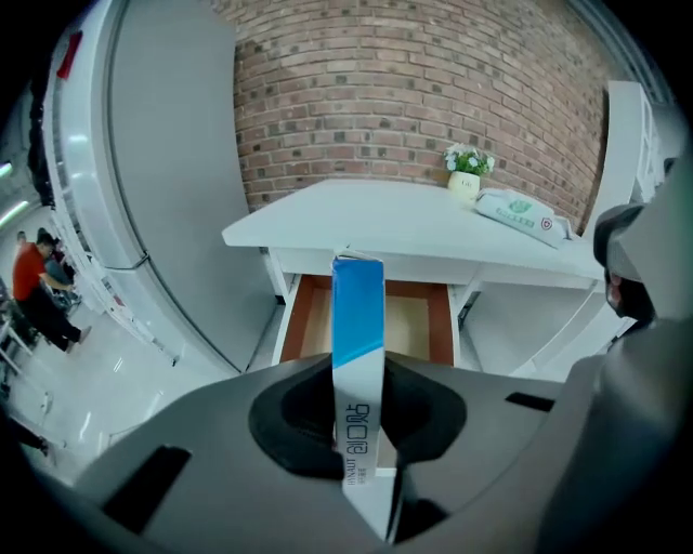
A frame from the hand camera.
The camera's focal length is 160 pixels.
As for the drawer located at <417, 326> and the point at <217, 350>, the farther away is the point at <217, 350>.
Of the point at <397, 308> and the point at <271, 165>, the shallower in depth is the point at <397, 308>.
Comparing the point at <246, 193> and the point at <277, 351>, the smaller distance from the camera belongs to the point at <277, 351>.
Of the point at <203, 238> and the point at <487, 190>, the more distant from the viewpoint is the point at <203, 238>.
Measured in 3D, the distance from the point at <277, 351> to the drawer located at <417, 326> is 28.9 centimetres.
